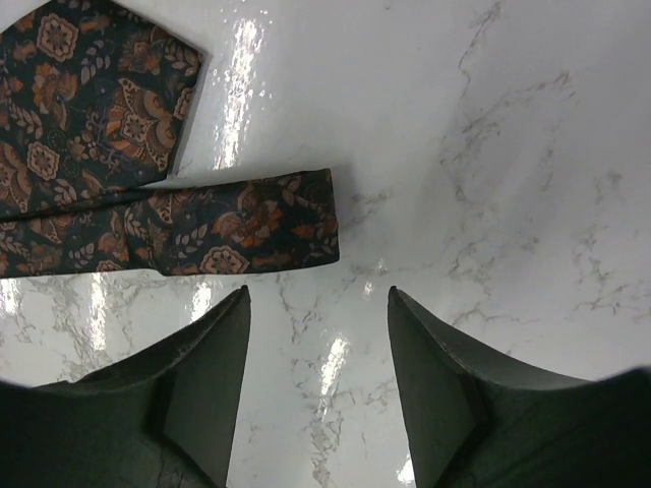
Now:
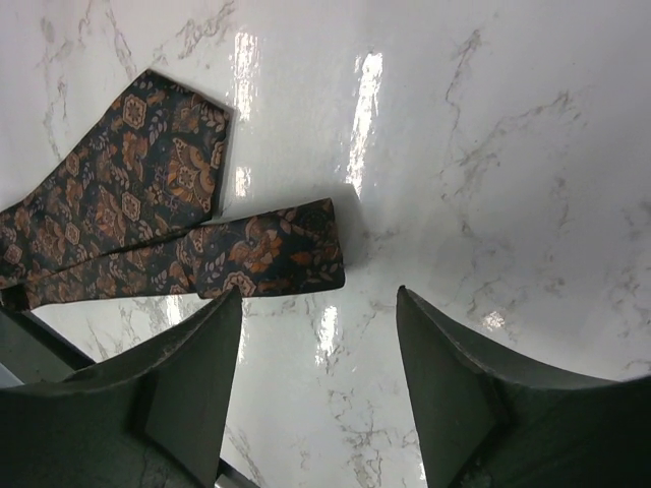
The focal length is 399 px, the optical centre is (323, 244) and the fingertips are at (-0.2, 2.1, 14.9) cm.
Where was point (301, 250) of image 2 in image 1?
[304, 223]
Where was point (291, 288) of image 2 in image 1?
[293, 263]
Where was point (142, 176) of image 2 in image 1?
[66, 123]
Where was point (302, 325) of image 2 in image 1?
[269, 294]
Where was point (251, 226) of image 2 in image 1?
[246, 196]
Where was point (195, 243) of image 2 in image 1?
[160, 212]
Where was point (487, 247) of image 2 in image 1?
[476, 210]
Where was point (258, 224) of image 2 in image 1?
[255, 194]
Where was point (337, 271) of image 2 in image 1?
[336, 244]
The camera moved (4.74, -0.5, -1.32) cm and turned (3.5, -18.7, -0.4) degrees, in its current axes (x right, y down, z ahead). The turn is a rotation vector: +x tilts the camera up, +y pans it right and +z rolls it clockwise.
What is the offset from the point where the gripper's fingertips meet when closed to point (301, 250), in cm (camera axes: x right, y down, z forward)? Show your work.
Match in image 1: (304, 223)
Lens distortion: small
Corrected for the turn = (304, 223) rotated by (-3.5, 18.7, 0.4) degrees = (437, 248)
Shift in x = 437 − 301 = 136 px
Pixels from centre = 437 − 323 = 114 px
Depth = (focal length × move right − pixels from centre × move ahead) ÷ shift = (399 × 4.74 − 114 × (-1.32)) ÷ 136 = (1891.26 − (-150.48)) ÷ 136 = 2041.74 ÷ 136 = 15.0 cm
Right of the camera = (x − centre x) × depth ÷ focal length = (301 − 323) × 15.0 ÷ 399 = -0.8 cm
Down from the camera = (y − centre y) × depth ÷ focal length = (250 − 244) × 15.0 ÷ 399 = 0.2 cm
Offset = (right, down, depth) − fingertips = (-0.8, 0.2, 15.0) − (-0.2, 2.1, 14.9) = (-0.6, -1.9, 0.1) cm
Between the fingers? maybe
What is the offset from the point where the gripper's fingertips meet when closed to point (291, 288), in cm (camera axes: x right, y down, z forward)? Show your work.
Match in image 1: (293, 263)
Lens distortion: small
Corrected for the turn = (293, 263) rotated by (-3.5, 18.7, 0.4) degrees = (425, 289)
Shift in x = 425 − 291 = 134 px
Pixels from centre = 425 − 323 = 102 px
Depth = (focal length × move right − pixels from centre × move ahead) ÷ shift = (399 × 4.74 − 102 × (-1.32)) ÷ 134 = (1891.26 − (-134.64)) ÷ 134 = 2025.9 ÷ 134 = 15.1 cm
Right of the camera = (x − centre x) × depth ÷ focal length = (291 − 323) × 15.1 ÷ 399 = -1.2 cm
Down from the camera = (y − centre y) × depth ÷ focal length = (288 − 244) × 15.1 ÷ 399 = 1.7 cm
Offset = (right, down, depth) − fingertips = (-1.2, 1.7, 15.1) − (-0.2, 2.1, 14.9) = (-1.0, -0.4, 0.2) cm
Between the fingers? yes
